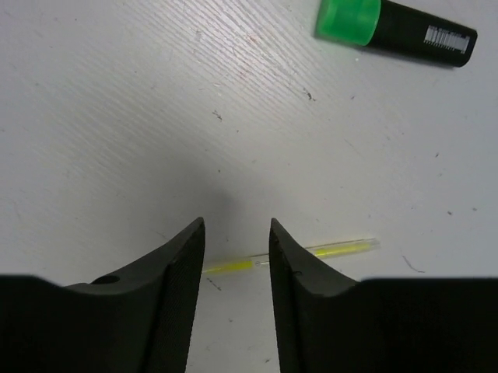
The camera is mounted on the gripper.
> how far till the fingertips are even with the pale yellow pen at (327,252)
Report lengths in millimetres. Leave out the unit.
31
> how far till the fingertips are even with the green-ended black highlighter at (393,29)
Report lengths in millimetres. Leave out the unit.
110
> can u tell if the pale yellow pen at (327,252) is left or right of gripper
right
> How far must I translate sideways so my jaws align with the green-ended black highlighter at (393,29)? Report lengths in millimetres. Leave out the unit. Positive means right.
+92
